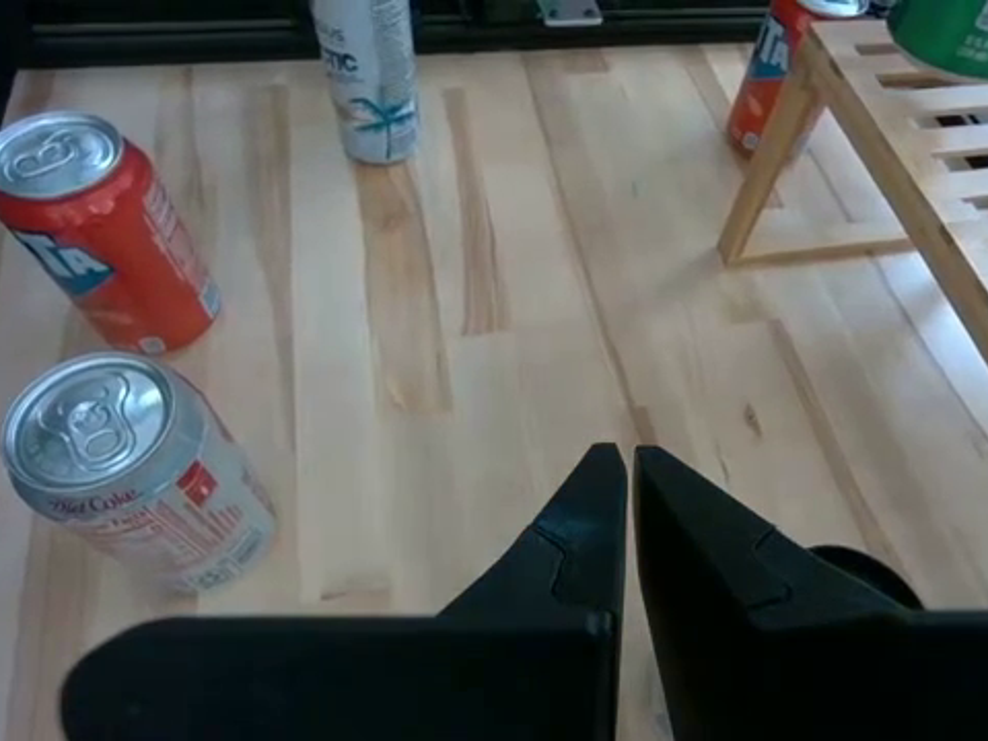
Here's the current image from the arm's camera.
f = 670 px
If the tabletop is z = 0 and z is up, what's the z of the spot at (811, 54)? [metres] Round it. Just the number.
0.16
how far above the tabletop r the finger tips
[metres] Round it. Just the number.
0.25
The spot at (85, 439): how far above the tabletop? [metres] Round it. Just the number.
0.12
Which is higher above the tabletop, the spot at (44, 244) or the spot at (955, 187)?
spot at (955, 187)
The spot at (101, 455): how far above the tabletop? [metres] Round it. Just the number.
0.12
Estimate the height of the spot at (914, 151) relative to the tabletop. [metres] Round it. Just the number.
0.17
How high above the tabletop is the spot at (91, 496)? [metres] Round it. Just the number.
0.12
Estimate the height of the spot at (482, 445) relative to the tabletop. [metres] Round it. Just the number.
0.00
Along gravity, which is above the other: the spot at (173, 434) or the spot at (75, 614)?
spot at (173, 434)
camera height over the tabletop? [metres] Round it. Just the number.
0.35
